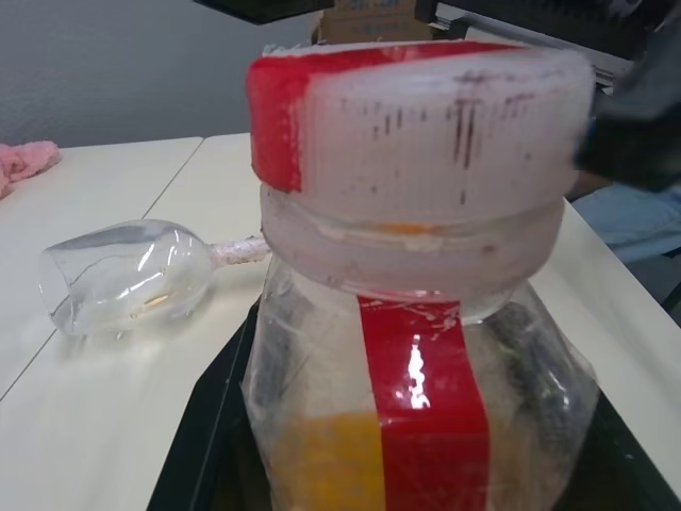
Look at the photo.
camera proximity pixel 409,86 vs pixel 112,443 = pixel 409,86
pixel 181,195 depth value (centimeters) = 44
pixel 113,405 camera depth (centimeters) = 23
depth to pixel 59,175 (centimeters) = 53
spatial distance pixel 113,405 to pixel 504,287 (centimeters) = 23
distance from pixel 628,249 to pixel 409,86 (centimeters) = 100
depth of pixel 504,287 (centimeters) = 6
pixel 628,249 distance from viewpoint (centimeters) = 86
